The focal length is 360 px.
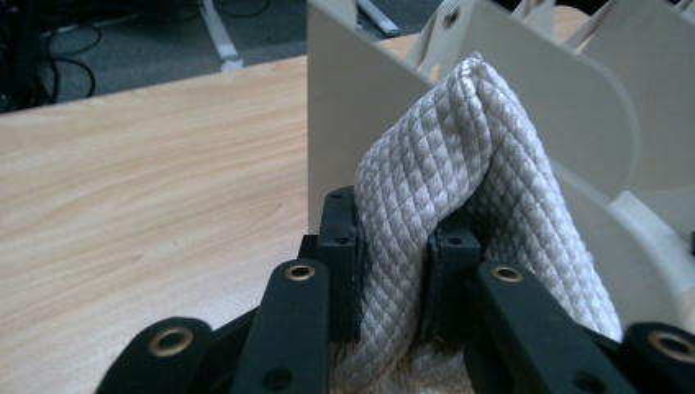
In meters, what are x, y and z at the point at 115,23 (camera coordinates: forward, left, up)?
(1.451, 0.956, 0.715)

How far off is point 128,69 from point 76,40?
0.29 m

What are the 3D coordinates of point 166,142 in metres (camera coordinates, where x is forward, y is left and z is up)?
(0.292, 0.150, 0.046)

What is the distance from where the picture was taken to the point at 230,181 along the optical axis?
27.6 centimetres

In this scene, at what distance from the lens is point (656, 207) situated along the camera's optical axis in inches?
11.62

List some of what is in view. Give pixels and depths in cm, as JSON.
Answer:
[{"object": "cloth", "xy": [458, 204], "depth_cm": 8.3}]

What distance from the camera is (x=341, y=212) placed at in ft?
0.30

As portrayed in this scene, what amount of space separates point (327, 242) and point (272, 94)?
293 mm

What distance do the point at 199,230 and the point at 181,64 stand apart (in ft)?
4.33

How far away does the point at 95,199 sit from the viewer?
0.834 feet

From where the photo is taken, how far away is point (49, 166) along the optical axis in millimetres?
267

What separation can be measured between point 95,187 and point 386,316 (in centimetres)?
26.6

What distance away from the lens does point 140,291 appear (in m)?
0.22

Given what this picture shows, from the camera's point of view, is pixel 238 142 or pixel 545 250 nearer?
pixel 545 250

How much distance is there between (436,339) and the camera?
8.2 cm

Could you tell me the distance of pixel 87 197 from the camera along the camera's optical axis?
0.833ft

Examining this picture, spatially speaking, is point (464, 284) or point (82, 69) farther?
point (82, 69)

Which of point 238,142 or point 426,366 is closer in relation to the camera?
point 426,366
